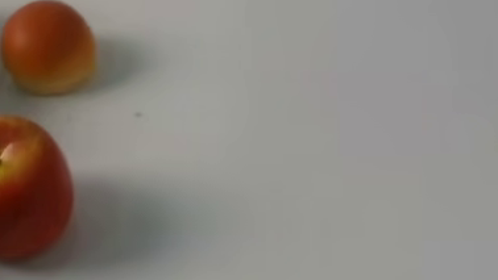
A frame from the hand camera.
(1) How wide is the small fruit from the gripper's point of view, in centimetres? Number only.
Solution: 6.6
(2) Which is at less depth: the apple or the small fruit?
Solution: apple
